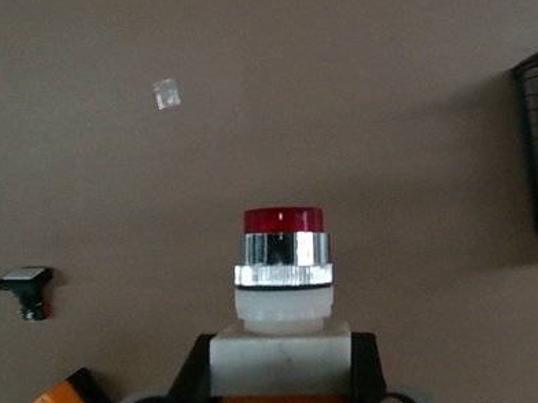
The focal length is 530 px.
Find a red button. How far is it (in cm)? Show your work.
Position in the image: (280, 218)
Opposite edges: (244, 220), (321, 220)
Size in pixels = 321 − 244 = 77 px
Physical size ≈ 2.2 cm
Distance from the camera = focal length × physical size / size in pixels = 530 × 2.2 / 77 = 15.1 cm
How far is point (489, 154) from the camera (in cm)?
49.9
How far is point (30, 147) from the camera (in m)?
0.617
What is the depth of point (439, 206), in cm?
51.5
